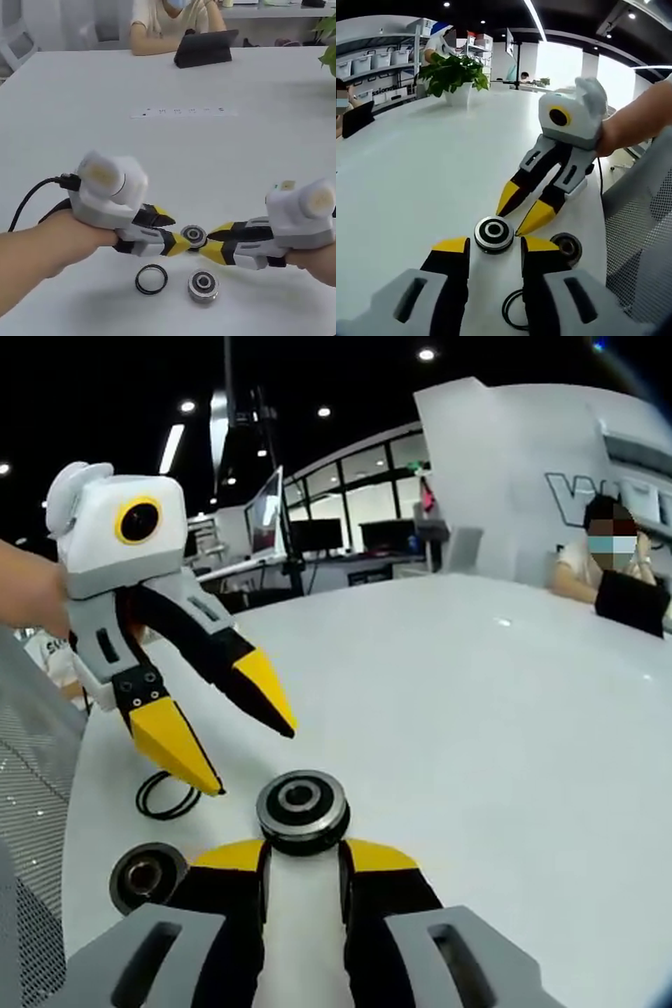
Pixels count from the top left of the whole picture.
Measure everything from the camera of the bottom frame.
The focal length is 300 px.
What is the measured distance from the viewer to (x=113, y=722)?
0.775ft

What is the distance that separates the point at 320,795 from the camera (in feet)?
0.42

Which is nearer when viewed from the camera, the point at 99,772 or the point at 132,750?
the point at 99,772

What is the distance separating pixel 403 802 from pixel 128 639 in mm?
167

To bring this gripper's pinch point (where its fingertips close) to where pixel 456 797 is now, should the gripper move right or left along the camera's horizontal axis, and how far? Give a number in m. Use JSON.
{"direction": "right", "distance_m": 0.076}

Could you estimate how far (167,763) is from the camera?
0.340ft

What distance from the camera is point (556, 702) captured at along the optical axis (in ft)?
0.70

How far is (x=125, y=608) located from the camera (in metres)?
0.14

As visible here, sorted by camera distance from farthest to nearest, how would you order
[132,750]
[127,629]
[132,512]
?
[132,750] → [127,629] → [132,512]

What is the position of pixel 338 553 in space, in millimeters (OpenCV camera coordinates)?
(37, -1095, 2592)

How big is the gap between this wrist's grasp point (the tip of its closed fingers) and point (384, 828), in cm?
3.5

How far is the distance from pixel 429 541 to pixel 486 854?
97.92 inches

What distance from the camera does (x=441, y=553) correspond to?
89.54 inches

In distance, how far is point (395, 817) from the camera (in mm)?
133

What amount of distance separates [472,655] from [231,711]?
26.4 cm

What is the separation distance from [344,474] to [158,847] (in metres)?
4.27

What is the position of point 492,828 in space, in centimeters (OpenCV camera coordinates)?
(8.0, 7.5, 11.8)

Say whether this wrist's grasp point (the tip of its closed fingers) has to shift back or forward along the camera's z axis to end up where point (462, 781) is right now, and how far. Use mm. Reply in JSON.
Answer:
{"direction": "forward", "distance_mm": 30}

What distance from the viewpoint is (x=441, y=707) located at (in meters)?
0.22

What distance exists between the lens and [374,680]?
0.28m

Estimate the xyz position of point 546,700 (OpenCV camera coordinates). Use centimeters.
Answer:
(19.1, 2.1, 21.7)

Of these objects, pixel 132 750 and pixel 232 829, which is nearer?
pixel 232 829

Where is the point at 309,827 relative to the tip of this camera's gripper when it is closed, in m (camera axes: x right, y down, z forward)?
(-0.001, -0.006, -0.009)

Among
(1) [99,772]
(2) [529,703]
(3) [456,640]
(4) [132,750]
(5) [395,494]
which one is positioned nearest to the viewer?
(1) [99,772]

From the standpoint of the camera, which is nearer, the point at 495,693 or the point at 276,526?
the point at 495,693

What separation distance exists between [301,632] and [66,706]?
34.7cm

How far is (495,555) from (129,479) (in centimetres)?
250.5
